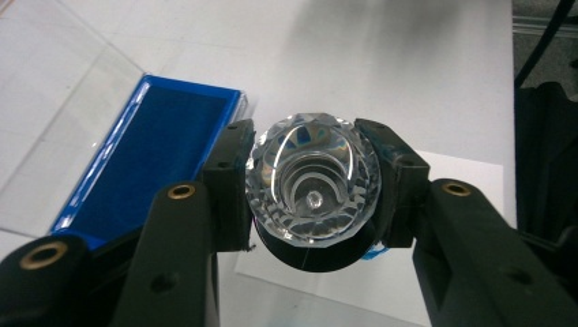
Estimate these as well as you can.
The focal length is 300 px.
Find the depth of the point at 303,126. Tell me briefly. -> Roughly 3.8 inches.
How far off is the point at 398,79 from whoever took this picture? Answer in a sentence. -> It's 8.8 inches away.
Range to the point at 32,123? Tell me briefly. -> 9.7 inches from the camera.
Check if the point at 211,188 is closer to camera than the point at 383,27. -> Yes.
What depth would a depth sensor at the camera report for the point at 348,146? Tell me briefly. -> 3.7 inches, roughly.
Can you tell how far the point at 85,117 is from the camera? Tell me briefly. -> Approximately 9.6 inches.
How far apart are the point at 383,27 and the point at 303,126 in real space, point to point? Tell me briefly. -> Straight line: 7.8 inches.
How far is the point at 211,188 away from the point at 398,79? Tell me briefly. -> Just about 7.5 inches.
